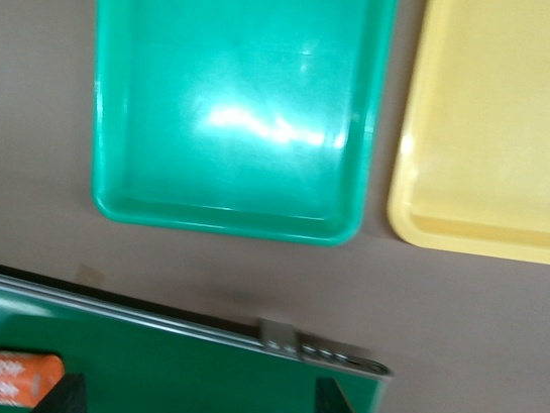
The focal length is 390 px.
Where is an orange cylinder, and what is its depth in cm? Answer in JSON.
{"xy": [1, 378], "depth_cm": 33.2}
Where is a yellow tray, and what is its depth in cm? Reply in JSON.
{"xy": [470, 191], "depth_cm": 35.9}
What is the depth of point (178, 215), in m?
0.38
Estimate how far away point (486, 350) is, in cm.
38.7
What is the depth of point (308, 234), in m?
0.36
